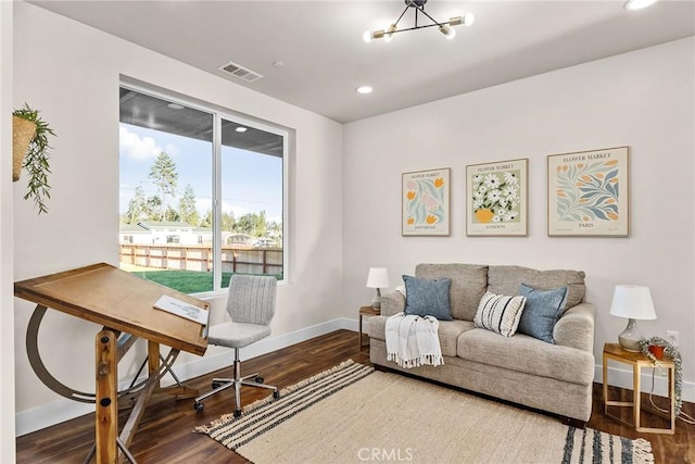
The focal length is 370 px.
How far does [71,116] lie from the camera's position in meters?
2.60

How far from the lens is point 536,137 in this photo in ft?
11.6

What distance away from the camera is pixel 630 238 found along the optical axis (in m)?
3.08

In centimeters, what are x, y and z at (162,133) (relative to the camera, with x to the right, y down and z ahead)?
(-167, -89, 333)

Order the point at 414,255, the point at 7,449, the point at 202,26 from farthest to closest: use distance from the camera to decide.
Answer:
the point at 414,255
the point at 202,26
the point at 7,449

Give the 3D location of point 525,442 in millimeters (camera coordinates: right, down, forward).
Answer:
(1106, 1312, 2303)

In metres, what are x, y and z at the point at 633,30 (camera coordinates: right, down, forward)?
(2.13, -1.50, 2.75)

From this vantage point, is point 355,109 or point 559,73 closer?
point 559,73

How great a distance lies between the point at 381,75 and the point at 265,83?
3.79 feet

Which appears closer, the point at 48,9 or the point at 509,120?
the point at 48,9

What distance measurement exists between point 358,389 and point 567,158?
2.76m

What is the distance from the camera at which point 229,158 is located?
3896 mm

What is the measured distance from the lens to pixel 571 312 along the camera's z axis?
2871 millimetres

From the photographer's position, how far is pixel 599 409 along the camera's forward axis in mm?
2760

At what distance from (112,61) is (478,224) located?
3546 millimetres

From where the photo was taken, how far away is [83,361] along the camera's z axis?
8.68 ft

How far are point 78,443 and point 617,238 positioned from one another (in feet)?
13.9

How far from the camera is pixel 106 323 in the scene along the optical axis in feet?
5.87

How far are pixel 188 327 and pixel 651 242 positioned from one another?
11.5ft

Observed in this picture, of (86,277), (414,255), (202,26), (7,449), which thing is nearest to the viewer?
(7,449)

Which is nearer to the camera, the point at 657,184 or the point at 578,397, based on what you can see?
the point at 578,397

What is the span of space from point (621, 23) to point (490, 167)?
1.50 metres

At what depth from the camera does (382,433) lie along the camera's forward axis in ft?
7.95
